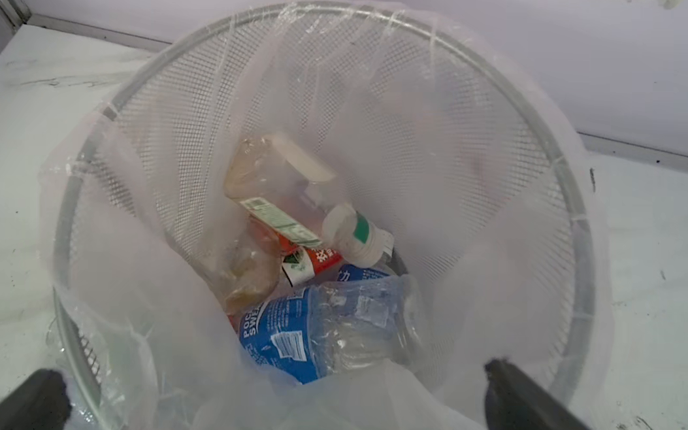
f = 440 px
Input: Estimate the true distance between the point at <403, 88> and the point at <158, 427>. I need it in cm.
Output: about 23.0 cm
Input: Estimate the true distance between the point at <114, 349> and the point at <180, 415>. I need it in cm.
Output: about 4.3 cm
Input: Estimate the true distance between the point at <426, 171> and the point at <105, 285>. I need it in cm.
Output: about 22.6 cm
Input: How far off is the point at <105, 285> from whoever took this picture, in cm?
Output: about 21.6 cm
Input: How far away from the viewer does the point at <13, 51> sit, in cm?
Output: about 57.9 cm
Input: What distance separates the point at <180, 415> from the camera, in cm?
Output: about 20.8 cm
Input: In this picture, how far from the camera is the point at <426, 171>, in cm?
Output: about 33.7 cm
Input: Compared with the point at <403, 88>, is the point at <114, 349> closer to the camera? Yes or no?
Output: yes
